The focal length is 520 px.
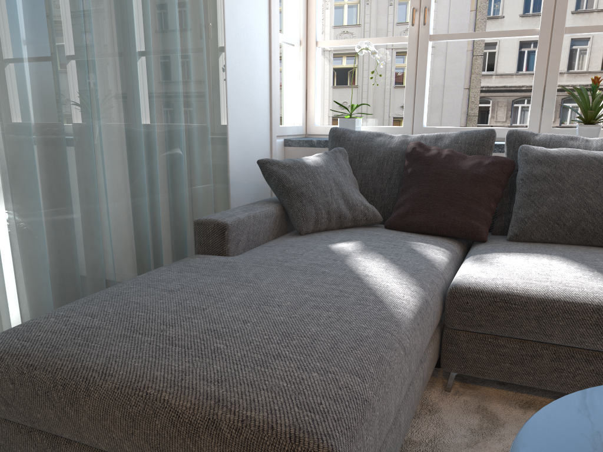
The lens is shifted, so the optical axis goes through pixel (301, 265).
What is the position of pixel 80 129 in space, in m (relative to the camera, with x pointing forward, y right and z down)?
(1.71, -0.73, -0.45)

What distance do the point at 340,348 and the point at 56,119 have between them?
1161 millimetres

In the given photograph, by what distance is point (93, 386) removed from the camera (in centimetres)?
106

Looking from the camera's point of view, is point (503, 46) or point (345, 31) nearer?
point (503, 46)

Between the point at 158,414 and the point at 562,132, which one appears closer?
the point at 158,414

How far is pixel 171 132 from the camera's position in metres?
2.14

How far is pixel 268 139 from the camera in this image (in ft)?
9.57

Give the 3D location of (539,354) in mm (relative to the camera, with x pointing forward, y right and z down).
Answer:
(1626, 744, 278)

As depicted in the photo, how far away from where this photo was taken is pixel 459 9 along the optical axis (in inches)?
2075

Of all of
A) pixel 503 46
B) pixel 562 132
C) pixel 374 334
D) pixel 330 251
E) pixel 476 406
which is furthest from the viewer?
pixel 503 46

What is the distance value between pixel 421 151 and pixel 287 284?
1176 mm

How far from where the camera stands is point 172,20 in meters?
2.07

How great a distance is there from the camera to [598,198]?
80.7 inches

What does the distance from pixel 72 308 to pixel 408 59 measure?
7.88 feet

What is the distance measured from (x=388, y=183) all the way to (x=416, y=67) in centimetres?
94

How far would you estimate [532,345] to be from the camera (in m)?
1.64

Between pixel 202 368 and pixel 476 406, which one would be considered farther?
pixel 476 406

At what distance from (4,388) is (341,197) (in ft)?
5.23

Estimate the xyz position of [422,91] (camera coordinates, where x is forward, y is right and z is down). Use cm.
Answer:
(302, 70, -101)

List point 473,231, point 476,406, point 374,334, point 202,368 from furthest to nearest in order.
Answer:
point 473,231 > point 476,406 > point 374,334 > point 202,368

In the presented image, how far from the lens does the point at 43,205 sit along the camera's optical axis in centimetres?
162

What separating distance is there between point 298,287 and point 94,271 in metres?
0.78

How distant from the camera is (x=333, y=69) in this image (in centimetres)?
6034
